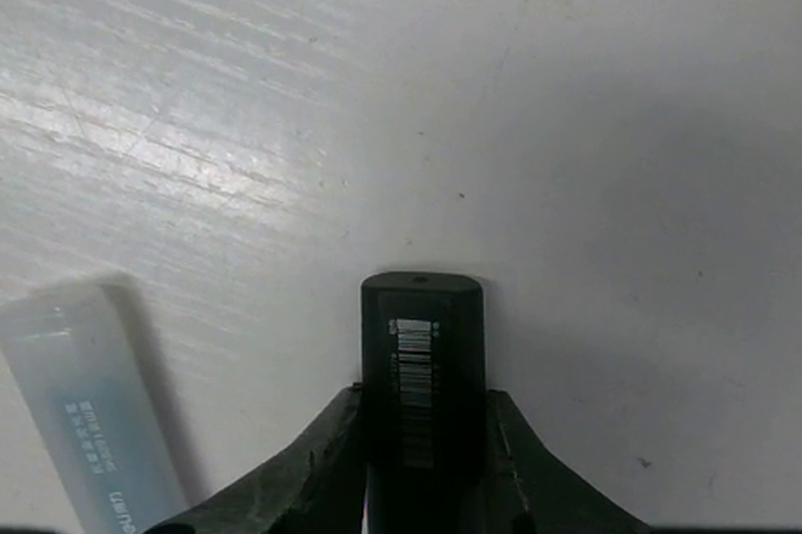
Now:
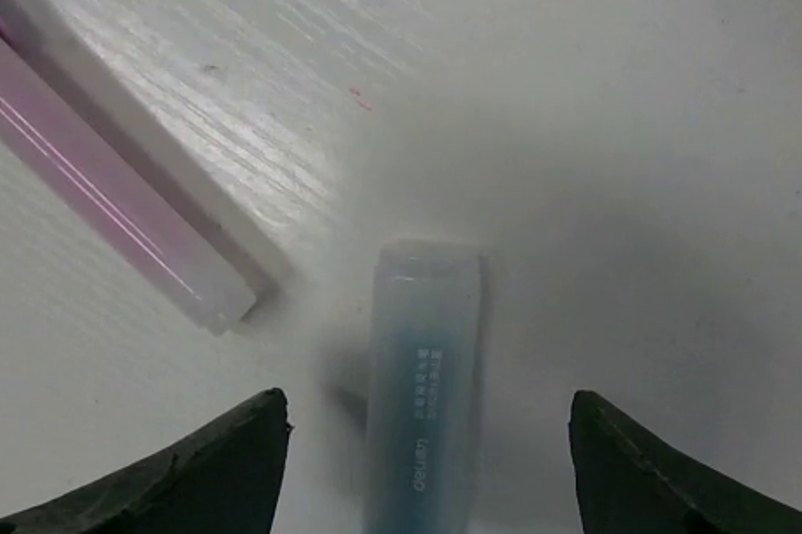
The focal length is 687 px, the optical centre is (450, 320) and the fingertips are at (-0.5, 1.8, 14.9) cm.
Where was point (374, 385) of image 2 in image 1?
[53, 449]
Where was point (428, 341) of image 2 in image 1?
[76, 394]
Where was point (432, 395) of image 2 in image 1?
[102, 447]
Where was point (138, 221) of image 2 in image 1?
out of view
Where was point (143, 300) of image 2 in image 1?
out of view
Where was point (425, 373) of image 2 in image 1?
[83, 427]
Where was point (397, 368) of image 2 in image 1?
[63, 427]
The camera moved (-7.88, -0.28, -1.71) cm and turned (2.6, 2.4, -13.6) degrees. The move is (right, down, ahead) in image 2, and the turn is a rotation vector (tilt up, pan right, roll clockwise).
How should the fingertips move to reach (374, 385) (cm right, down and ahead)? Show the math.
Same point in image 1: (53, 449)
Lens distortion: small
Without the rotation = (53, 449) rotated by (-2.6, -2.4, 13.6) degrees = (-13, 381)
Shift in x = -13 − 374 = -387 px
Pixels from centre = -13 − 450 = -463 px
Depth = (focal length × move right − pixels from centre × move ahead) / shift = (687 × (-7.88) − (-463) × (-1.71)) / (-387) = (-5413.56 − 791.73) / (-387) = -6205.29 / (-387) = 16.0 cm
Right of the camera = (x − centre x) × depth / focal length = (374 − 450) × 16.0 / 687 = -1.8 cm
Down from the camera = (y − centre y) × depth / focal length = (385 − 320) × 16.0 / 687 = 1.5 cm
Offset = (right, down, depth) − fingertips = (-1.8, 1.5, 16.0) − (-0.5, 1.8, 14.9) = (-1.3, -0.3, 1.1) cm
Is that point where the fingertips would close? maybe
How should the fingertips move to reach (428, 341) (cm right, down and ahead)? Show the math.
Same point in image 1: (76, 394)
Lens distortion: small
Without the rotation = (76, 394) rotated by (-2.6, -2.4, 13.6) degrees = (26, 331)
Shift in x = 26 − 428 = -402 px
Pixels from centre = 26 − 450 = -424 px
Depth = (focal length × move right − pixels from centre × move ahead) / shift = (687 × (-7.88) − (-424) × (-1.71)) / (-402) = (-5413.56 − 725.04) / (-402) = -6138.6 / (-402) = 15.3 cm
Right of the camera = (x − centre x) × depth / focal length = (428 − 450) × 15.3 / 687 = -0.5 cm
Down from the camera = (y − centre y) × depth / focal length = (341 − 320) × 15.3 / 687 = 0.5 cm
Offset = (right, down, depth) − fingertips = (-0.5, 0.5, 15.3) − (-0.5, 1.8, 14.9) = (0.0, -1.3, 0.4) cm
Is that point where the fingertips would close? maybe
